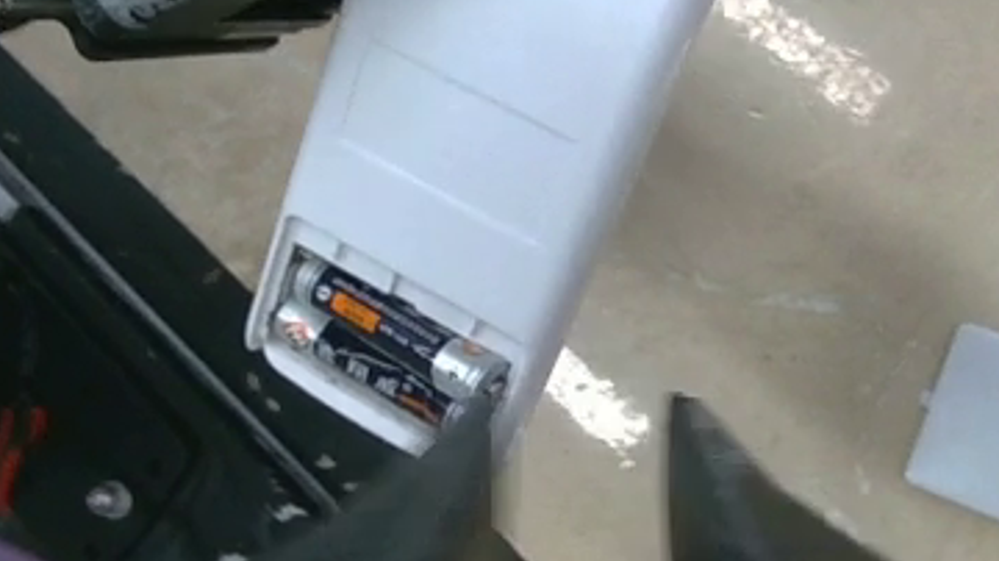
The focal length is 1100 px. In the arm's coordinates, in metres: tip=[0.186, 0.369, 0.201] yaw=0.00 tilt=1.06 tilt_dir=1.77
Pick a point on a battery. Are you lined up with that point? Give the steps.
Battery: pixel (467, 370)
Spot straight below the gripper: (797, 437)
Offset right in the image ≈ -0.027 m
Offset up in the image ≈ 0.009 m
Image right, in the arm's axes = (cos(yaw), sin(yaw)) = (cos(0.00), sin(0.00)) = (1.000, 0.000)
Image up, in the arm's axes = (-sin(yaw), cos(yaw)) = (0.000, 1.000)
Move = offset right × image right + offset up × image up = -0.027 × (1.000, 0.000) + 0.009 × (0.000, 1.000) = (-0.027, 0.009) m
Goal = tip + move = (0.186, 0.369) + (-0.027, 0.009) = (0.159, 0.378) m
Length of the move = √((-0.027)² + 0.009²) = 0.028 m
Lined up (within 0.02 m)? 0.028 ≥ 0.02, so no
